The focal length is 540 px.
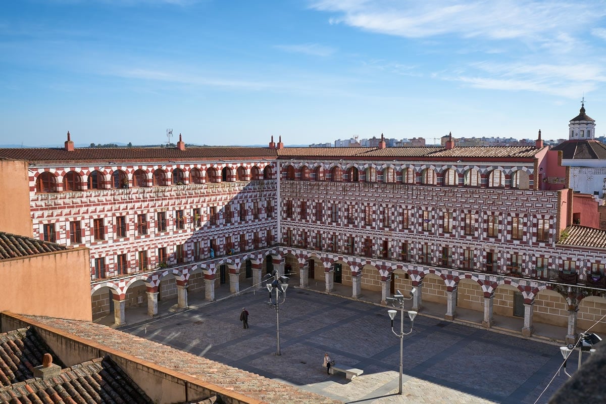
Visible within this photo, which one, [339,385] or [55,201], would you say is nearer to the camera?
[339,385]

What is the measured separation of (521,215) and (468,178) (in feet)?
15.2

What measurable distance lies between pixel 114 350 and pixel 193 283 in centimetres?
3246

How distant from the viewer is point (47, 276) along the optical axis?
1850 cm

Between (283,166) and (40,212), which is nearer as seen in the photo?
(40,212)

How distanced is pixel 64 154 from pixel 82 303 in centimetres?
1893

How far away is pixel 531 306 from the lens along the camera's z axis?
3572 centimetres

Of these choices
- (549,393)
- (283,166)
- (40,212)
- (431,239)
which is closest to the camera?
(549,393)

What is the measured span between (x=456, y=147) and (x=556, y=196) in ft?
30.7

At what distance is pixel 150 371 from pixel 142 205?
92.0ft

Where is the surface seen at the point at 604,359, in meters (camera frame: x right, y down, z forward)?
(1.95, 1.01, 3.47)

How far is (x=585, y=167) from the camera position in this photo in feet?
192

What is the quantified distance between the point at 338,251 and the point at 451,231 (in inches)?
400

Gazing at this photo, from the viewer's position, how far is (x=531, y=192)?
35406mm

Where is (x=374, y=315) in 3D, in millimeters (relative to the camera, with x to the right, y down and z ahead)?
(5365, 8490, 40062)

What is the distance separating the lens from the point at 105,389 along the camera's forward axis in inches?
501

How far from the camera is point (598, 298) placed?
34656mm

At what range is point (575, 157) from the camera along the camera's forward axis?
60.4 m

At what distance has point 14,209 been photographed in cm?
2767

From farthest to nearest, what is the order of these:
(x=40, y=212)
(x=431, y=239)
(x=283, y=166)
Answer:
(x=283, y=166), (x=431, y=239), (x=40, y=212)

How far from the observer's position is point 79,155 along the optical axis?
36.0m

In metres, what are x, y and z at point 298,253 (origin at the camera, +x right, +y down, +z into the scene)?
(-0.38, 4.51, 47.28)

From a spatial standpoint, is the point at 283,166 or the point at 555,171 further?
the point at 283,166
